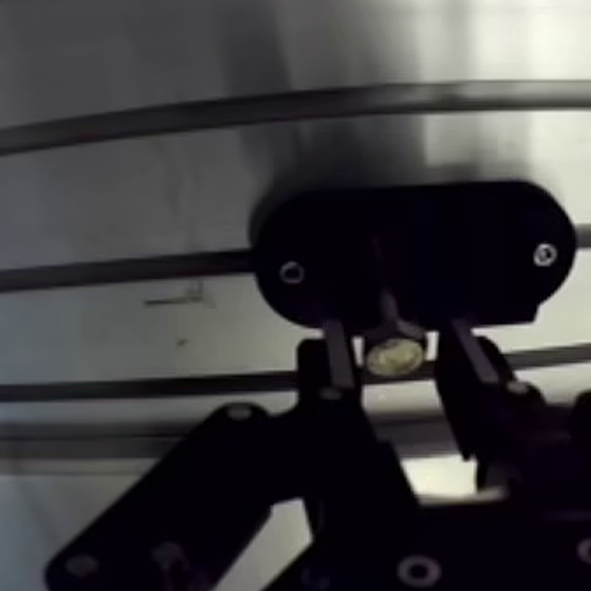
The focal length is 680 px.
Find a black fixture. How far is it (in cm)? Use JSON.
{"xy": [486, 246], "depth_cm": 20.0}
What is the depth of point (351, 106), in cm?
19.6
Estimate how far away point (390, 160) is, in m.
0.20
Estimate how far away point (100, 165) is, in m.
0.20
